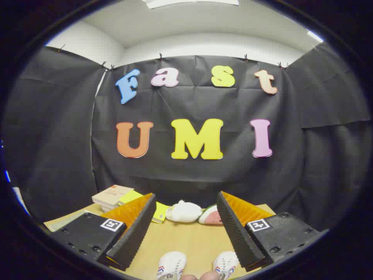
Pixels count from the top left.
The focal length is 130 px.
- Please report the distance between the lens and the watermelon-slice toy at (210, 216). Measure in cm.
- Approximately 47.6 cm.
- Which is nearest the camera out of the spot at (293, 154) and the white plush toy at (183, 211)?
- The white plush toy at (183, 211).
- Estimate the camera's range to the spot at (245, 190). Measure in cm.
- Approximately 75.1 cm.
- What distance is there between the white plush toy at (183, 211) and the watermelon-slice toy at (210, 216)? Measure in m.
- Approximately 0.133 m.
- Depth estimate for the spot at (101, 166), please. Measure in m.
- Approximately 0.901 m.
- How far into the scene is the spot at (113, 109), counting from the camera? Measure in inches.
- Approximately 38.7 in.
